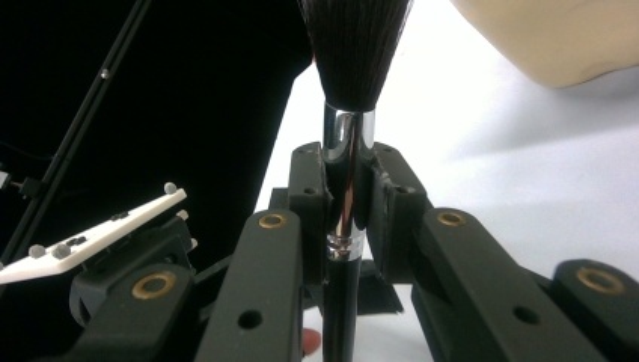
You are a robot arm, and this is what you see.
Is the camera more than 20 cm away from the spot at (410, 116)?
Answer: Yes
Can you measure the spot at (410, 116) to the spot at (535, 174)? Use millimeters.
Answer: 127
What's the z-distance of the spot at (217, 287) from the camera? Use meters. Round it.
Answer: 0.18
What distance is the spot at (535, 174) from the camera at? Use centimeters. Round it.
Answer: 18
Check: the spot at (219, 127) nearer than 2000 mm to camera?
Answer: Yes
